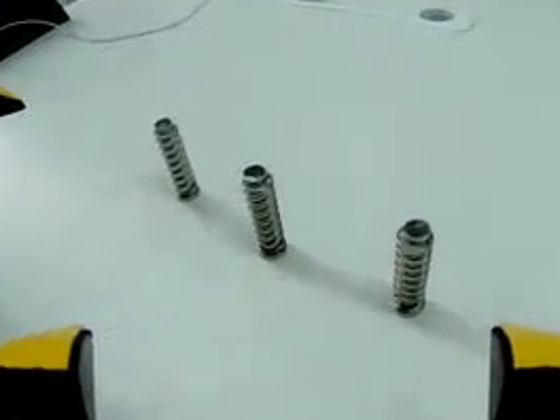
Distance of the spot at pixel [331, 54] from camera < 73 centimeters? Write 1 for yes and 0 for no. 1
need distance the spot at pixel [331, 54] to the spot at pixel [429, 90] 11.5 centimeters.
Quick one: the spot at pixel [338, 202] nearer the lens than the spot at pixel [558, 54]? Write 1 for yes and 0 for no. 1
What's the depth of the spot at pixel [274, 58] in this frame? 42.8 centimeters.
